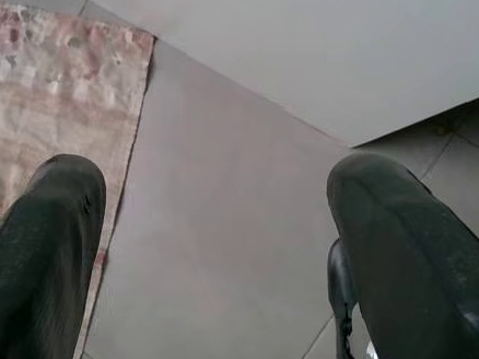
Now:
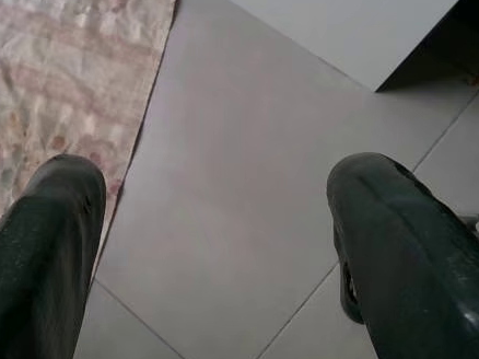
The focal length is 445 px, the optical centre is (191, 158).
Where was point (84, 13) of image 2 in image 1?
[56, 81]
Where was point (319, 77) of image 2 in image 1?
[297, 135]
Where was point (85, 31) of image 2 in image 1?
[58, 98]
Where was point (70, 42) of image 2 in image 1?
[43, 110]
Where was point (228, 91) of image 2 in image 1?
[207, 153]
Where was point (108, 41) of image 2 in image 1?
[83, 107]
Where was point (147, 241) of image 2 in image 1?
[136, 309]
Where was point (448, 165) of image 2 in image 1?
hidden
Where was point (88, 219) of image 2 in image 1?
on the gripper
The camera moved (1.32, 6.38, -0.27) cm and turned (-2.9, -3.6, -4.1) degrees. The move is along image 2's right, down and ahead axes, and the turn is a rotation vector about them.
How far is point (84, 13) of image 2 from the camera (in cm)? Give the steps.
Same point in image 1: (56, 81)
Lens distortion: small
With the camera's turn undone = (56, 81) rotated by (2.9, 3.6, 4.1) degrees = (91, 51)
Disparity in y = 51 - 13 = 38 px
Pixels from centre = 51 - 158 = -107 px
Depth = (focal length * move down - pixels from centre * move ahead) / disparity = (445 * 6.38 - (-107) * (-0.27)) / 38 = (2839.1 - 28.89) / 38 = 2810.21 / 38 = 74.0 cm
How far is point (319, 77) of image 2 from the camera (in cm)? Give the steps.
Same point in image 1: (297, 135)
Lens distortion: small
With the camera's turn undone = (297, 135) rotated by (2.9, 3.6, 4.1) degrees = (330, 121)
Disparity in y = 121 - 77 = 44 px
Pixels from centre = 121 - 158 = -37 px
Depth = (focal length * move down - pixels from centre * move ahead) / disparity = (445 * 6.38 - (-37) * (-0.27)) / 44 = (2839.1 - 9.99) / 44 = 2829.11 / 44 = 64.3 cm
